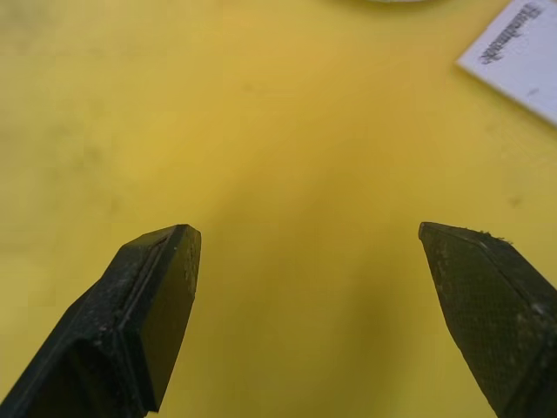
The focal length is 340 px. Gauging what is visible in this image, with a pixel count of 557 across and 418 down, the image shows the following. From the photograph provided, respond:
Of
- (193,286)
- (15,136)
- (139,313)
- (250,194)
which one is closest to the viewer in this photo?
(139,313)

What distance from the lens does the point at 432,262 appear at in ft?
0.31

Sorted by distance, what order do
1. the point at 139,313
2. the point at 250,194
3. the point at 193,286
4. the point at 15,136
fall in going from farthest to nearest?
the point at 15,136 → the point at 250,194 → the point at 193,286 → the point at 139,313

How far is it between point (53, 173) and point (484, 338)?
0.572ft

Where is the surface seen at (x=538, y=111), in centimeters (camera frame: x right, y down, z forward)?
(12.4, -4.4, 15.9)

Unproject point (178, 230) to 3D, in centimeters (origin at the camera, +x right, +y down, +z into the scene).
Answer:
(-2.4, 0.6, 8.5)

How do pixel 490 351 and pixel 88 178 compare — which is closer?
pixel 490 351

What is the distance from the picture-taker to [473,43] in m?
0.18

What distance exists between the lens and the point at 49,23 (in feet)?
0.61

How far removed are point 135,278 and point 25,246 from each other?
11.1cm

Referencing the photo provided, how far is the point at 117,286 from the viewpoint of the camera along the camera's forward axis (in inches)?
2.54

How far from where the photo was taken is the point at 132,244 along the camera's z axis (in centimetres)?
7.8

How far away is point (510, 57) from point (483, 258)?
0.14 metres

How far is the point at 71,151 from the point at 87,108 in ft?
0.08

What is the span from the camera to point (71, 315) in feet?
0.20

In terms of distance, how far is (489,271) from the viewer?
6.9 centimetres

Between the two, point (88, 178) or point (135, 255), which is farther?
point (88, 178)

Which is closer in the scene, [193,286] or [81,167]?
[193,286]

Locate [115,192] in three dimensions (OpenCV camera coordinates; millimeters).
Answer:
(-72, -6, 152)

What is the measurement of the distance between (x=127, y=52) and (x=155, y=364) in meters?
0.17

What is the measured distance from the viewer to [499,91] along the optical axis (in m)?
0.17

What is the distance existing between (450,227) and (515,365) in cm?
3.6

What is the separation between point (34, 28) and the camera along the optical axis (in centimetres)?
18.6
